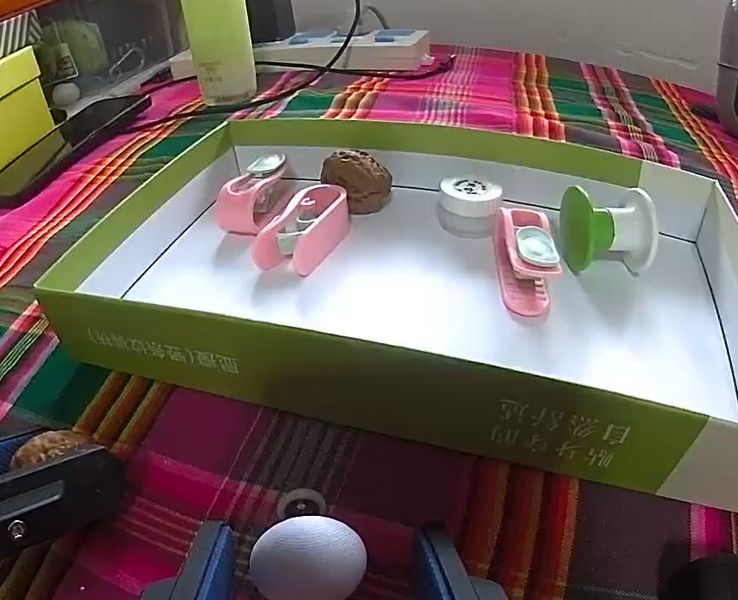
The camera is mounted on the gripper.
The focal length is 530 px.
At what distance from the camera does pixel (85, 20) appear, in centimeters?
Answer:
I'd say 48.6cm.
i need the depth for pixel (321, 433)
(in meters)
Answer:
Looks like 0.149m.
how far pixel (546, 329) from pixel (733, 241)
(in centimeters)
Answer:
Estimated: 9.2cm.
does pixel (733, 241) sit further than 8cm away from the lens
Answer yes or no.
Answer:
Yes.
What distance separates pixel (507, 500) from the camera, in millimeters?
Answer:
129mm from the camera.
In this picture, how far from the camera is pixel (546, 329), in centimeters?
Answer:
Approximately 17.7cm.
